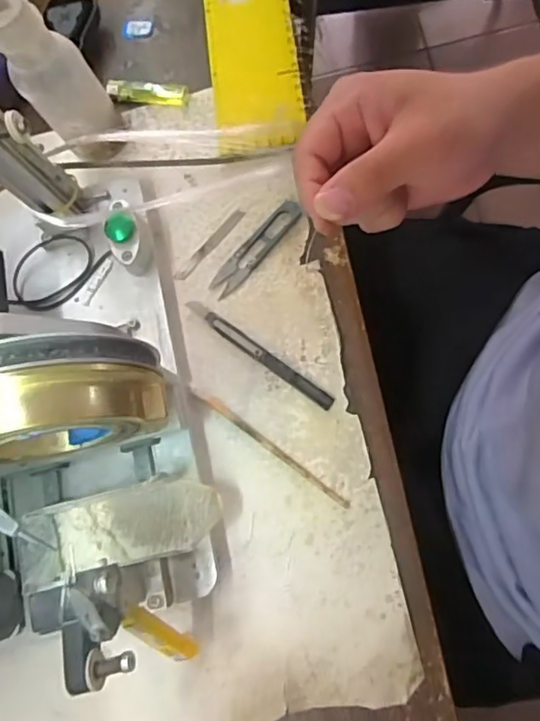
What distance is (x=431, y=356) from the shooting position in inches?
20.39

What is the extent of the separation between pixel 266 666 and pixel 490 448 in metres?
0.230

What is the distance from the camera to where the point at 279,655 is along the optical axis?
409 mm

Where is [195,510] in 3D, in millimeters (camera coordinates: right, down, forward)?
(-53, 108, 414)

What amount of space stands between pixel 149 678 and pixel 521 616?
28.5cm

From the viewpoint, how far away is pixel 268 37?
1.680ft

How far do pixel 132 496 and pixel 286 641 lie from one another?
15.2 cm

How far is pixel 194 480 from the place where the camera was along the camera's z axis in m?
0.420

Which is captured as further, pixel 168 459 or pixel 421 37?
pixel 421 37

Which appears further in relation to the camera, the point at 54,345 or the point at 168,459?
the point at 168,459

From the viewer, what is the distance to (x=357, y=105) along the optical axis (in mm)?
285

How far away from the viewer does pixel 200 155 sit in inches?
19.70

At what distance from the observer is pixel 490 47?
1250 millimetres

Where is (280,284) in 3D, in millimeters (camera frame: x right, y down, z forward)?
(10, -64, 469)

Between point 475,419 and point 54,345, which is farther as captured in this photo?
point 475,419

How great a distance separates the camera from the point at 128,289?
1.533 feet

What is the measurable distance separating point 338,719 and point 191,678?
0.349ft

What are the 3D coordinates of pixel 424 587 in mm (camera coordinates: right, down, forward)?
(113, 163, 403)

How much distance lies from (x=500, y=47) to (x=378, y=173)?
125.8 cm

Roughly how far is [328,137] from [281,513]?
10.64 inches

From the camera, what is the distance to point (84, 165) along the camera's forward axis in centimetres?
48.2

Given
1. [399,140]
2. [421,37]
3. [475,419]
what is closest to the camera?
[399,140]

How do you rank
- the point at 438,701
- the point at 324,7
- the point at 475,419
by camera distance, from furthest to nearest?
the point at 324,7
the point at 475,419
the point at 438,701
